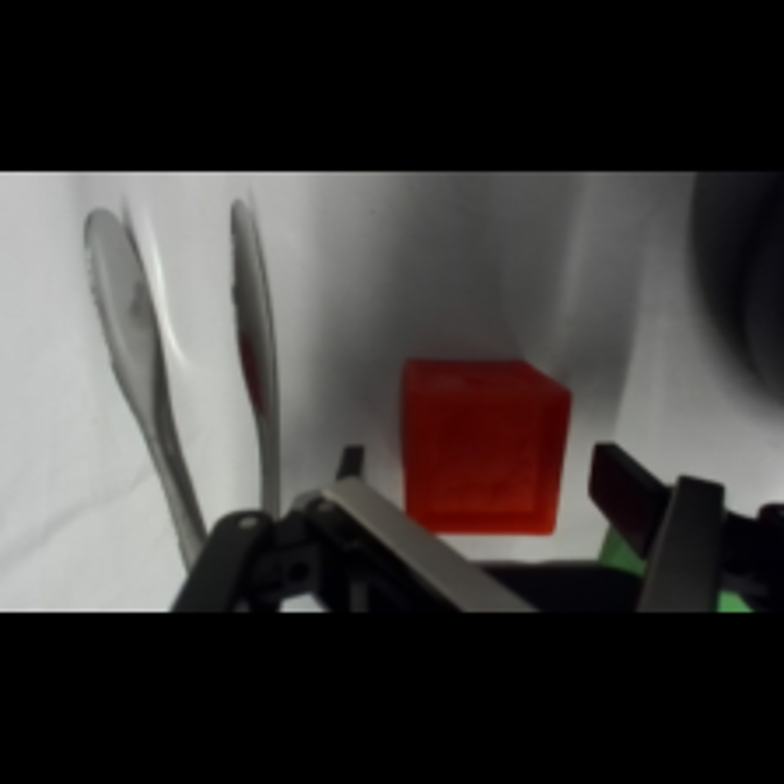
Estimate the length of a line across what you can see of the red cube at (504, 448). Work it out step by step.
True size ≈ 5.7 cm
Edge pixels: (404, 448), (565, 448)
Size in the image = 565 − 404 = 161 px
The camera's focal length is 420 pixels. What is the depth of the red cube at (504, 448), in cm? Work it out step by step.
Depth = focal length × true size / size in the image = 420 × 5.7 / 161 = 14.9 cm
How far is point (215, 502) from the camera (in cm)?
20.8
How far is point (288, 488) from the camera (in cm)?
20.6
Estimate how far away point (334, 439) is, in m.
0.199
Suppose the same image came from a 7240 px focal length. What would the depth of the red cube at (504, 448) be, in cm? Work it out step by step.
Depth = focal length × true size / size in the image = 7240 × 5.7 / 161 = 256.3 cm
